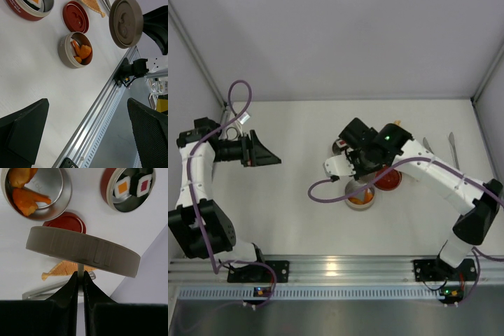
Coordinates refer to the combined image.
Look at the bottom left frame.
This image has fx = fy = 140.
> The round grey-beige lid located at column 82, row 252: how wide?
Somewhere near 19 mm.
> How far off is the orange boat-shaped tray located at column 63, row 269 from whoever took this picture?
Depth: 431 mm.
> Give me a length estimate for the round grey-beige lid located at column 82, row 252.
Roughly 96 mm at its longest.
